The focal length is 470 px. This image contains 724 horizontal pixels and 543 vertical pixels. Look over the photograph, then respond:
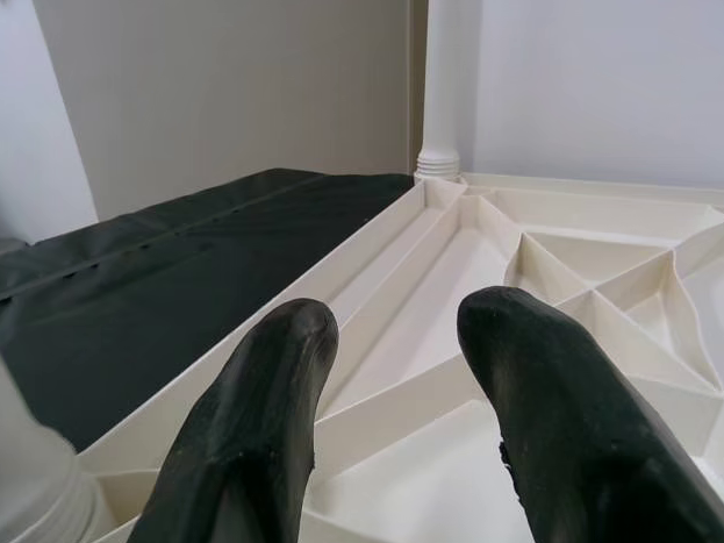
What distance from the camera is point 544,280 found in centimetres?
29.0

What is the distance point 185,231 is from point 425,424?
409mm

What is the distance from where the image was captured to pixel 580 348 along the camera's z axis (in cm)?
6.9

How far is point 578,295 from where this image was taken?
0.789ft

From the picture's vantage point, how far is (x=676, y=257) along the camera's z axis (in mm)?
291

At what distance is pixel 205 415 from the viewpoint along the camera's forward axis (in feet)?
0.215

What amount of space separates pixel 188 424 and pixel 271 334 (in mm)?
19

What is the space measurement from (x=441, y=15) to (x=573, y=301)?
341mm

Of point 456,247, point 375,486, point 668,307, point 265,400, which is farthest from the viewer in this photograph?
point 456,247

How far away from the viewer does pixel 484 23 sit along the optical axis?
0.492 m

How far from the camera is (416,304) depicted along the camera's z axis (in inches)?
11.89

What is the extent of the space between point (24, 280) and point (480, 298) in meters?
0.459

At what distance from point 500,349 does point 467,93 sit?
0.498 meters

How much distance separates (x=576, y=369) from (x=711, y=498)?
0.021 m

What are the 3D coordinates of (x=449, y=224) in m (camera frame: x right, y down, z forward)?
(0.077, -0.041, 0.413)

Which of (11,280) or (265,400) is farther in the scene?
(11,280)

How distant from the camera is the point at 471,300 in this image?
96 millimetres

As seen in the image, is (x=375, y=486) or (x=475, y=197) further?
(x=475, y=197)

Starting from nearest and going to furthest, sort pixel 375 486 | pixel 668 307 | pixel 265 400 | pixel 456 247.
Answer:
1. pixel 265 400
2. pixel 375 486
3. pixel 668 307
4. pixel 456 247

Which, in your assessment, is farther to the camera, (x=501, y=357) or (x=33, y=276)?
(x=33, y=276)

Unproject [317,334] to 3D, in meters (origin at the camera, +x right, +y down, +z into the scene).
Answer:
(-0.008, 0.011, 0.085)

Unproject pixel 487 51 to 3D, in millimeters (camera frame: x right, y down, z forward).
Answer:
(136, -237, 501)

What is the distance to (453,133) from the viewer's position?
0.520 metres
